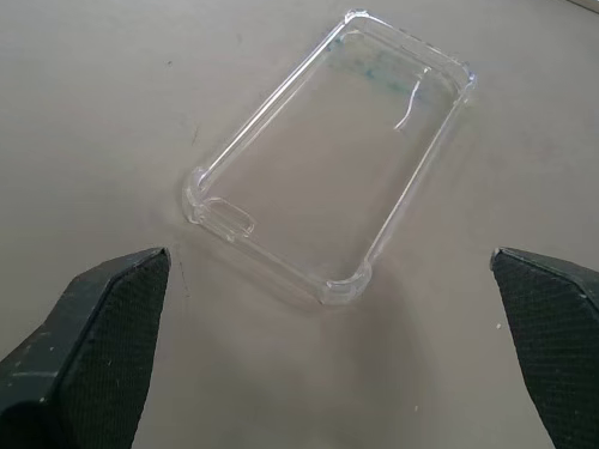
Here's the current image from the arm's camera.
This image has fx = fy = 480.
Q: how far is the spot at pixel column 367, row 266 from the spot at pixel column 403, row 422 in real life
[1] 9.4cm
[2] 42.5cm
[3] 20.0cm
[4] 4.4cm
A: [4] 4.4cm
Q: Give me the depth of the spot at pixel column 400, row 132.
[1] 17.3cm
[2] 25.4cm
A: [1] 17.3cm
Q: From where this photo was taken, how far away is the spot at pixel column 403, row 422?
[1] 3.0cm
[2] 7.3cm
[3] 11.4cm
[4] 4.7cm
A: [3] 11.4cm
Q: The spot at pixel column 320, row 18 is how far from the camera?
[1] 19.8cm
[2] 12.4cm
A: [1] 19.8cm
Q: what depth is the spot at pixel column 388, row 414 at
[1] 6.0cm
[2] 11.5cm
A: [2] 11.5cm
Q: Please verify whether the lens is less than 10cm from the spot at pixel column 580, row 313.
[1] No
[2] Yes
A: [2] Yes
